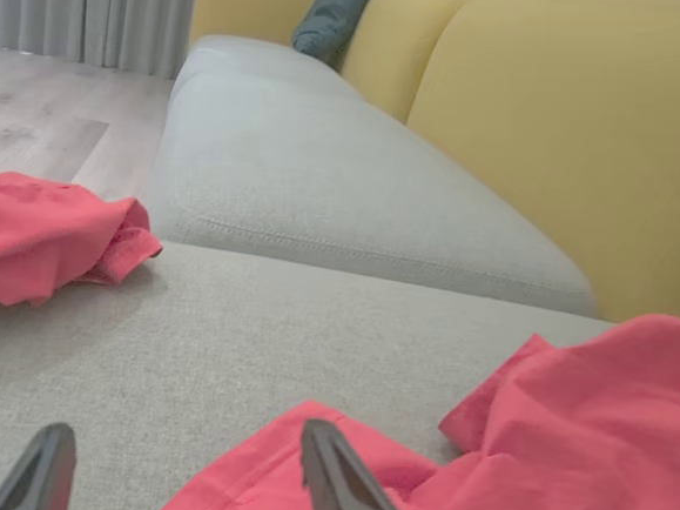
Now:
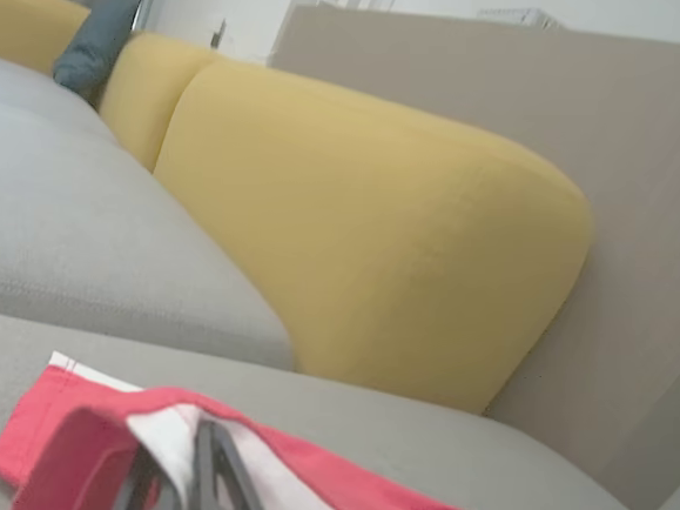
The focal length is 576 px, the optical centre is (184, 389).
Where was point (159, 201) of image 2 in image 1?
[420, 151]
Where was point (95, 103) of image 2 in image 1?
[337, 65]
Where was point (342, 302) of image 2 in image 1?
[666, 243]
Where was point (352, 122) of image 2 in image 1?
[678, 25]
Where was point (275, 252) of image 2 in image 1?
[567, 192]
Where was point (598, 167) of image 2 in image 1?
out of view
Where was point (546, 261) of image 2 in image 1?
out of view
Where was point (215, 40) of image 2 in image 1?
out of view
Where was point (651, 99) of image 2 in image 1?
out of view
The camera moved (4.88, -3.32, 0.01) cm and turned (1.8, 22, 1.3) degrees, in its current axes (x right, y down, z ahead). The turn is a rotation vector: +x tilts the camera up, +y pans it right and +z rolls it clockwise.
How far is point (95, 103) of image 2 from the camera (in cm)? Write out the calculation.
Same point in image 1: (337, 65)
Lens distortion: small
With the camera's turn undone = (337, 65) rotated by (-1.8, -22, -1.3) degrees = (104, 95)
Shift in x = 104 - 95 = 9 px, too small to triangulate
Estimated depth ≈ 235.7 cm
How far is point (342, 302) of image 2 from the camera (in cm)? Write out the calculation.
Same point in image 1: (666, 243)
Lens distortion: too large to triangulate
Estimated depth ≈ 81.7 cm
